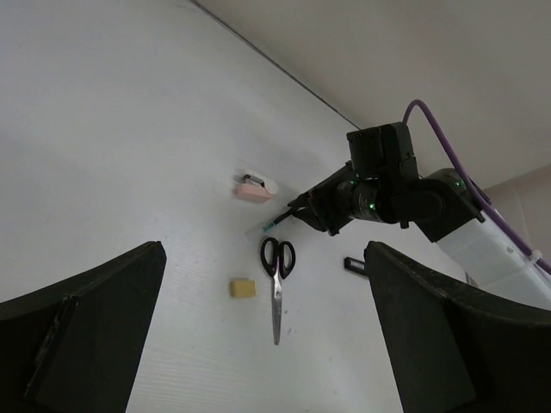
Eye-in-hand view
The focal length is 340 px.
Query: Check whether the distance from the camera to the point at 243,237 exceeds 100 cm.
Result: No.
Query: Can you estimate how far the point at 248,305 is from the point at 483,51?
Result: Roughly 63.7 cm.
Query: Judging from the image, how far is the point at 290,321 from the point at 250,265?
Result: Roughly 10.3 cm.
